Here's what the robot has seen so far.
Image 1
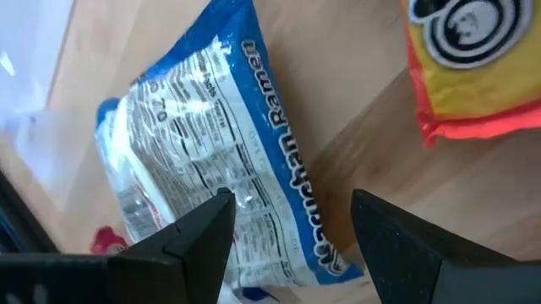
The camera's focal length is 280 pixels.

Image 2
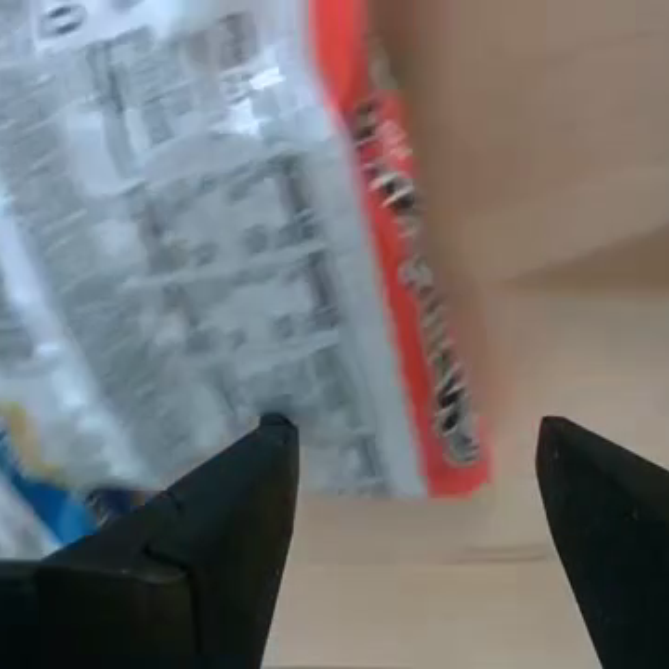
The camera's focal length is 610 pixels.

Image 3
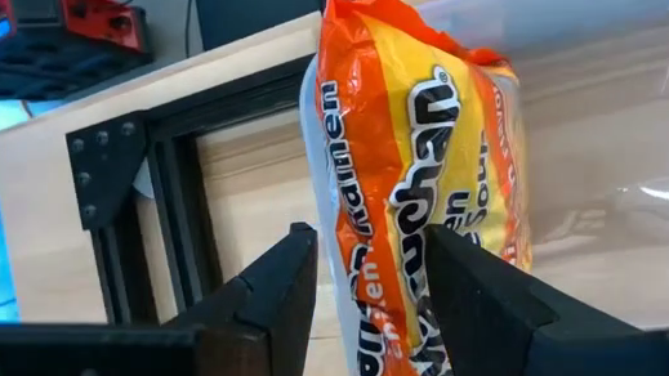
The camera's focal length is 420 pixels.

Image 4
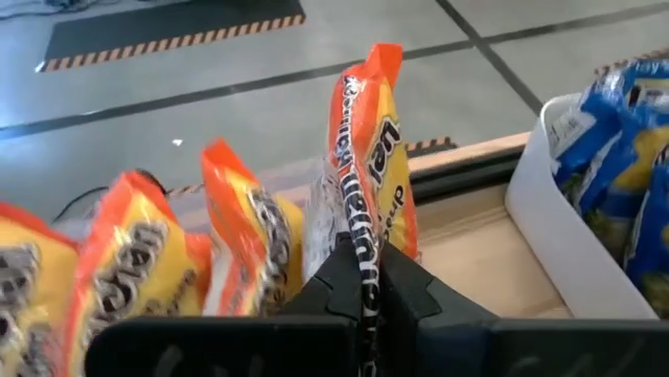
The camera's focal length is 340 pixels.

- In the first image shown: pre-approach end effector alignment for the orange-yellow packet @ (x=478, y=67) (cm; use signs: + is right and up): +4.8, +5.2
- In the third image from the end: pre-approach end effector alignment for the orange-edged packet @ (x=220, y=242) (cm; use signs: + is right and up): -3.4, +3.7
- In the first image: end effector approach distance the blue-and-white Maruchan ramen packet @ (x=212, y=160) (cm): 1.6
